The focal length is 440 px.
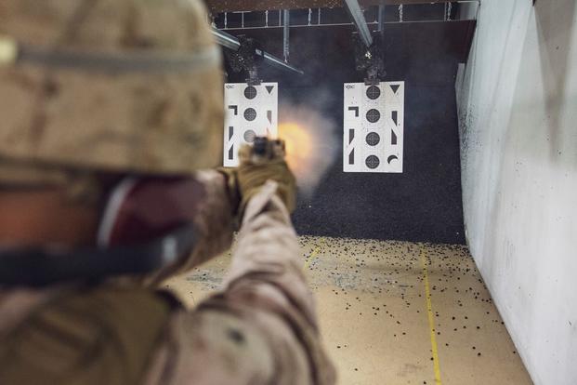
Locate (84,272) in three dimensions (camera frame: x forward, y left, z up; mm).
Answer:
(375, 174, -68)

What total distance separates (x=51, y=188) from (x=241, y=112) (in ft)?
17.5

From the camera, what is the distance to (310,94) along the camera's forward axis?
5.38 metres

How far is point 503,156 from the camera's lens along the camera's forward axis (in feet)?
9.25

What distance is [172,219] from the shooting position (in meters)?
0.45

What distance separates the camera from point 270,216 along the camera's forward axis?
732 mm

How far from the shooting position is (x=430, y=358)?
2172 mm

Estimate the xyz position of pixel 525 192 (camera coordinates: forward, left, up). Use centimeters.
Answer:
(226, -122, 0)

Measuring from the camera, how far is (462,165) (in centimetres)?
484

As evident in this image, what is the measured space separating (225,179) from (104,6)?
52cm

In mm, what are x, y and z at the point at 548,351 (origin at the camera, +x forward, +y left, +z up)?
(1749, -1031, -632)

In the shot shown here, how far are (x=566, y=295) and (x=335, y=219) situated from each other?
3.76 meters

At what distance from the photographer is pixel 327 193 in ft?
17.6

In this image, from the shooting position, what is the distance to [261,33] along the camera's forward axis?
4355mm

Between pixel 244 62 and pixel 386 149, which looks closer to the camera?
pixel 244 62

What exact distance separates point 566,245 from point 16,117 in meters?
1.75

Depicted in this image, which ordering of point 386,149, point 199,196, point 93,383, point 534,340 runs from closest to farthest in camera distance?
point 93,383 → point 199,196 → point 534,340 → point 386,149

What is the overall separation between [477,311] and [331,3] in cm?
222

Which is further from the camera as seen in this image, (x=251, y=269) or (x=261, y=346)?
(x=251, y=269)

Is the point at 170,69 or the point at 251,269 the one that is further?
the point at 251,269

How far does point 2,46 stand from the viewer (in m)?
0.36

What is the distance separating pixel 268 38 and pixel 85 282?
4.40 meters

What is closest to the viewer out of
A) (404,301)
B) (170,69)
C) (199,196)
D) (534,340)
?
(170,69)
